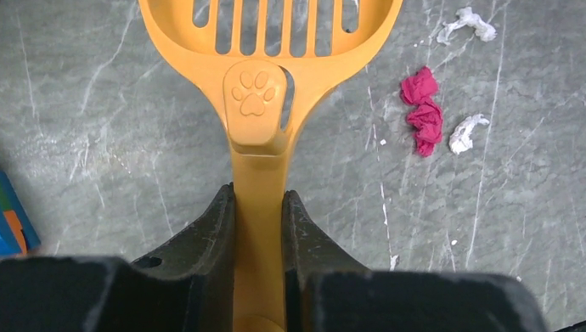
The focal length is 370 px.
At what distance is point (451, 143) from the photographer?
41.5 centimetres

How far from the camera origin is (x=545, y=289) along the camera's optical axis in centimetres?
46.6

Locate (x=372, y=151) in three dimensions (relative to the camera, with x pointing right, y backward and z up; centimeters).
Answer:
(8.3, -39.1, 1.6)

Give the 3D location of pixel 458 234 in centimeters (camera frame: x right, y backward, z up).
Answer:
(18.7, -42.4, -7.8)

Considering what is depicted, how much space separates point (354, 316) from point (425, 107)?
40.3cm

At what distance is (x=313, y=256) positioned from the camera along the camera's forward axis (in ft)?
0.274

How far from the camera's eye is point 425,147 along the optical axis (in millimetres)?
399

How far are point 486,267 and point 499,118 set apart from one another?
179mm

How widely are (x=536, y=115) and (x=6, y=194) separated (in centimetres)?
57.3

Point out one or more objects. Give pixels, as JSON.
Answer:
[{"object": "orange slotted scoop", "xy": [261, 24]}]

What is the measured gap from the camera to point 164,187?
31.8 cm

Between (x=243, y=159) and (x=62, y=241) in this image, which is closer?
(x=243, y=159)

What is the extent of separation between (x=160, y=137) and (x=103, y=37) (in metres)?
0.099

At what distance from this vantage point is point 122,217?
12.02 inches

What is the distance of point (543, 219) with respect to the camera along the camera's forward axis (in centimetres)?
47.1

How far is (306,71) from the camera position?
12.6cm

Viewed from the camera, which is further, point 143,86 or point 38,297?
point 143,86

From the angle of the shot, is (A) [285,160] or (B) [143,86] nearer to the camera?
(A) [285,160]
